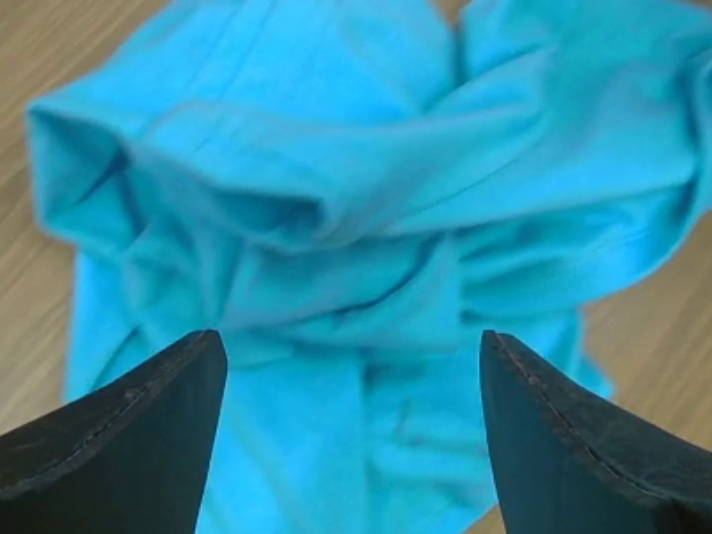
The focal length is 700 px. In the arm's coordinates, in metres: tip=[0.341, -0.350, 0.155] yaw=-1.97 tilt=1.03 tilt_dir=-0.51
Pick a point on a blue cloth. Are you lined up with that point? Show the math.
Blue cloth: pixel (334, 178)
Spot straight below the gripper: (304, 351)
Offset right in the image ≈ 0.000 m
Offset up in the image ≈ 0.044 m
Image right, in the arm's axes = (cos(yaw), sin(yaw)) = (cos(-1.97), sin(-1.97)) = (-0.389, -0.921)
Image up, in the arm's axes = (-sin(yaw), cos(yaw)) = (0.921, -0.389)
Move = offset right · image right + offset up · image up = 0.000 · (-0.389, -0.921) + 0.044 · (0.921, -0.389) = (0.041, -0.017) m
New position = tip + move = (0.341, -0.350) + (0.041, -0.017) = (0.382, -0.367) m
Length of the move = √(0.041² + (-0.017)²) = 0.044 m
Lined up (within 0.02 m)? 0.044 ≥ 0.02, so no
